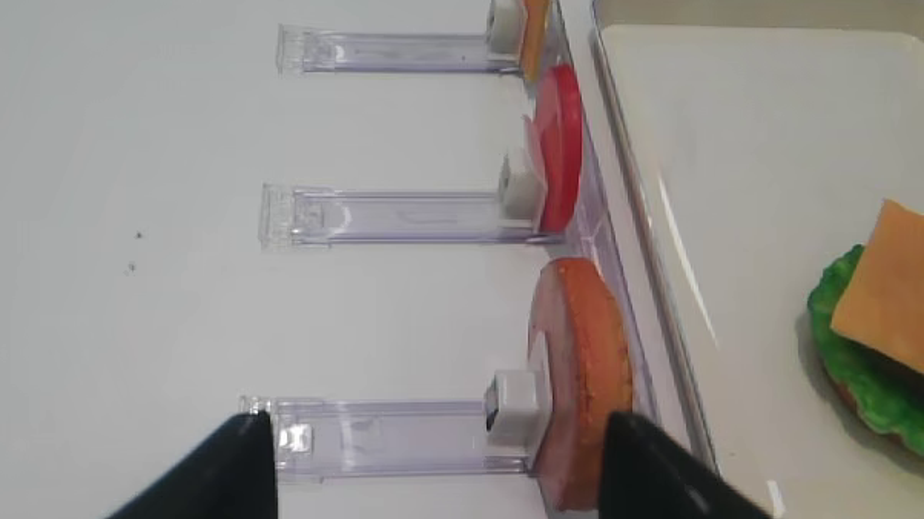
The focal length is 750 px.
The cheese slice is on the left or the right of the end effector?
right
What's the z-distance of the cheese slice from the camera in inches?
12.9
